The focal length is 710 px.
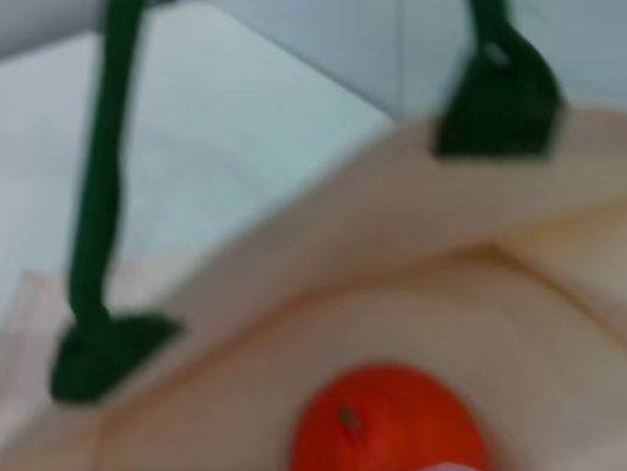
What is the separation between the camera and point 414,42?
0.526m

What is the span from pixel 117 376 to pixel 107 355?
1.2cm

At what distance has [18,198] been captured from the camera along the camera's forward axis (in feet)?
1.714

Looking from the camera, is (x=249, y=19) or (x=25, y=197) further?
(x=249, y=19)

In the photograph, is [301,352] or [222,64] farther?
[222,64]

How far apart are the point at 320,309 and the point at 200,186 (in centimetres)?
16.1

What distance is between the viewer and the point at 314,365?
1.257ft

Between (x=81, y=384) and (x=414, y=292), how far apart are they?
23.3cm

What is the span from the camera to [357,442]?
0.935 ft

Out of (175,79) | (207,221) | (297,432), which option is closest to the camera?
(297,432)

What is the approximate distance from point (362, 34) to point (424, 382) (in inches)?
13.63

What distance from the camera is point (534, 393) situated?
0.359 m

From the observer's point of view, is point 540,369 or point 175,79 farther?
point 175,79

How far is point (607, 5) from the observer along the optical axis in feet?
1.263

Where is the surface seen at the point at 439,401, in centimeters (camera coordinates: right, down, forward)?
(5.3, 7.0, 30.3)

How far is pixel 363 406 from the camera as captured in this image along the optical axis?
292mm

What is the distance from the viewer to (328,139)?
1.834ft

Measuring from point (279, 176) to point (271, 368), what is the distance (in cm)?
18.2

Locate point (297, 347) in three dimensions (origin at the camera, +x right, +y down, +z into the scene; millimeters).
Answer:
(-9, 62, 393)

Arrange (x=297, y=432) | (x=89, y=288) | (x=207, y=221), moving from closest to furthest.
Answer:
(x=89, y=288), (x=297, y=432), (x=207, y=221)

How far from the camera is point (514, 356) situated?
14.75 inches

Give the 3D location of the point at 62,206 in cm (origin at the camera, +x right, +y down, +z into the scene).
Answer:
(-17.9, -2.1, 51.2)

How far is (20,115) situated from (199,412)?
36.8 centimetres
